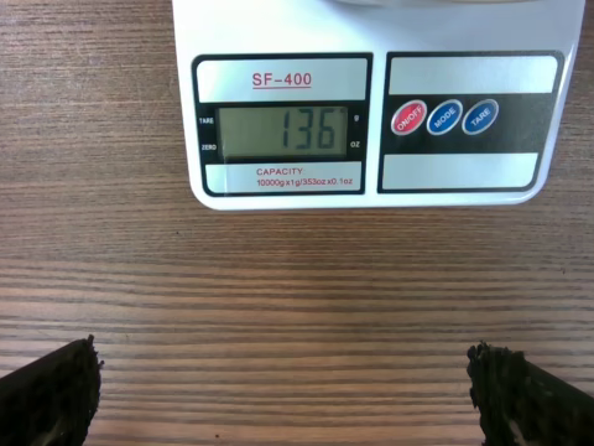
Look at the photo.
Of the spot at pixel <267, 383> and the spot at pixel <98, 159>, the lower depth value goes to the spot at pixel <98, 159>.
Between the spot at pixel <326, 83> and the spot at pixel <41, 179>, the more distant from the lens is the spot at pixel <41, 179>.
The spot at pixel <394, 332> is at a depth of 20.8 centimetres.
